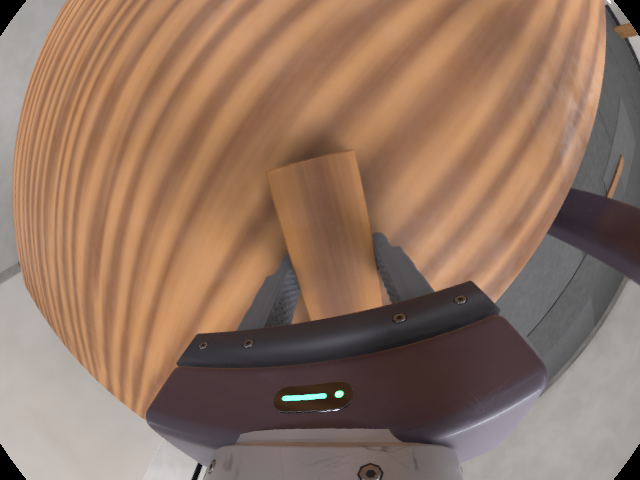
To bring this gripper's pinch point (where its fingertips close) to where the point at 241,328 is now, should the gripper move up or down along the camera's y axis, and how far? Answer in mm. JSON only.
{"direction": "down", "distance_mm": 28}

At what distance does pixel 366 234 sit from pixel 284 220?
0.184ft

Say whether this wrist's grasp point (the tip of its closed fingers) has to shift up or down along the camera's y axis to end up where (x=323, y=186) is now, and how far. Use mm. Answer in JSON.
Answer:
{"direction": "up", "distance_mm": 48}

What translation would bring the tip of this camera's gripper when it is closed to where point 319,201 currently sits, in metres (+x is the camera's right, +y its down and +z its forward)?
(-0.013, -0.039, -0.038)

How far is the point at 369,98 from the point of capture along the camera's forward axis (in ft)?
0.501

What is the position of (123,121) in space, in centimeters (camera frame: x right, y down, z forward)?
(-21.7, -13.1, 16.1)

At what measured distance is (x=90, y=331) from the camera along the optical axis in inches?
11.39

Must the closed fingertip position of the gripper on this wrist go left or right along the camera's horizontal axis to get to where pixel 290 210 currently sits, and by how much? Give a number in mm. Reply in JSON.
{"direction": "left", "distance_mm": 32}

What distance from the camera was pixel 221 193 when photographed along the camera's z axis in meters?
0.184

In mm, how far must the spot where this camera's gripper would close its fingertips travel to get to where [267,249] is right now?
60

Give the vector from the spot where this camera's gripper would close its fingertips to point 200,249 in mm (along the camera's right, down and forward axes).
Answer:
(-129, -4, 17)

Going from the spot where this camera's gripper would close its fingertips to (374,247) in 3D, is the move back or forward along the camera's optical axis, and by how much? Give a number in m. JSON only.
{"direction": "back", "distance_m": 0.031}

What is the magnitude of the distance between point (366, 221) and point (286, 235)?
55 mm

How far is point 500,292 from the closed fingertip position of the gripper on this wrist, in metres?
0.200

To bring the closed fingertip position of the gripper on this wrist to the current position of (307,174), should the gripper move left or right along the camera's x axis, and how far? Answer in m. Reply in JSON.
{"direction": "left", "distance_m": 0.020}

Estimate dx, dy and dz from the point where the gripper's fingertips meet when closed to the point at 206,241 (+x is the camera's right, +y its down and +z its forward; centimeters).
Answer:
(-12.0, -1.2, 1.4)

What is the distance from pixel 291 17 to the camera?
13.0cm

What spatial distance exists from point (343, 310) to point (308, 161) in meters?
0.113

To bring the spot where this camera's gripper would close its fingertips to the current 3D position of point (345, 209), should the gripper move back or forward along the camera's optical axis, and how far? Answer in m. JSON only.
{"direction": "back", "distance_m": 0.037}

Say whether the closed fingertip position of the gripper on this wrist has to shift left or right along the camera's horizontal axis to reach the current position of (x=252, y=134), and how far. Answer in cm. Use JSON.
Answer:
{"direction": "left", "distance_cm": 6.7}
